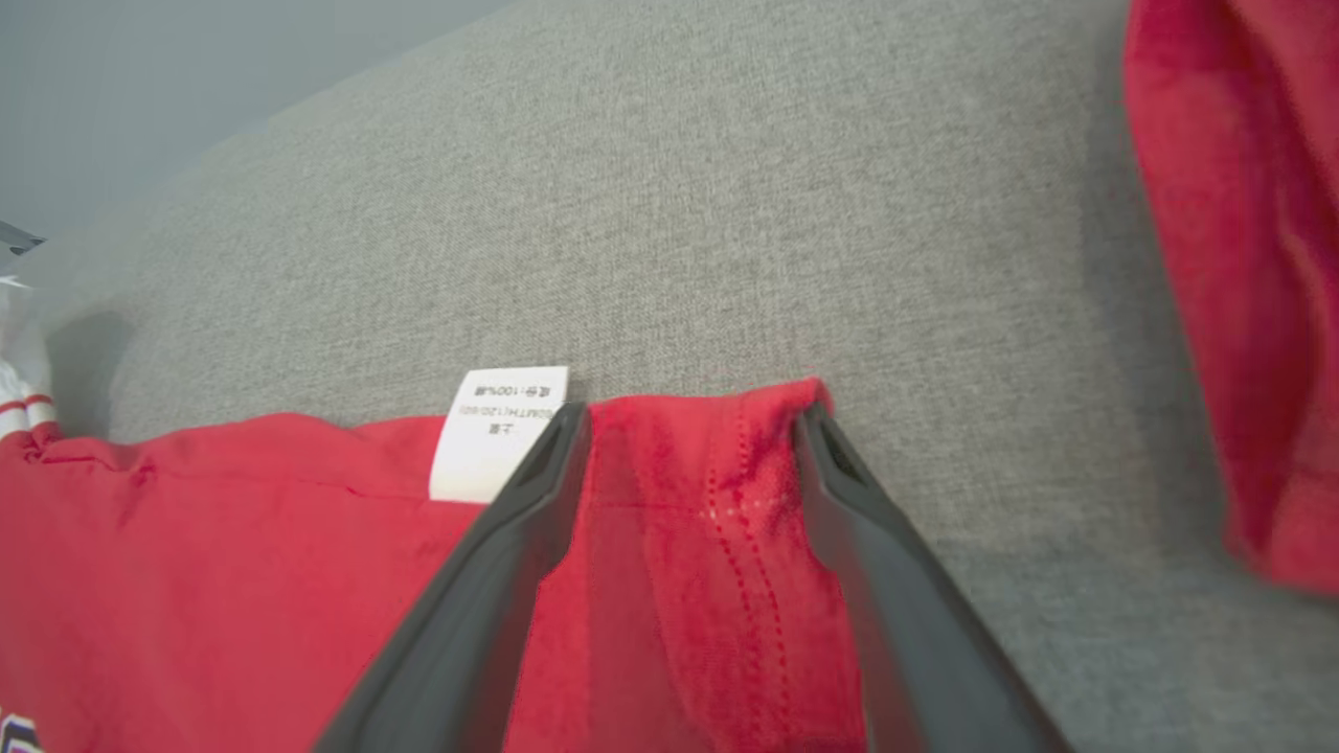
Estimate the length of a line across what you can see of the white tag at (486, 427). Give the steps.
True size: about 3.4 cm
Opposite edges: (433, 499), (531, 367)
Size in pixels = sqrt((531 - 433)^2 + (499 - 367)^2) = 164 px
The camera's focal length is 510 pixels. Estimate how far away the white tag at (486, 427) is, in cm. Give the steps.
Distance from the camera = focal length * true size / size in pixels = 510 * 3.4 / 164 = 10.6 cm
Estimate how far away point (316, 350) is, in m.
0.153
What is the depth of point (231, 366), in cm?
16.6
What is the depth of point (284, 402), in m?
0.150
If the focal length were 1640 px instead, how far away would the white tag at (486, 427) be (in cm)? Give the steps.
Distance from the camera = focal length * true size / size in pixels = 1640 * 3.4 / 164 = 34.0 cm
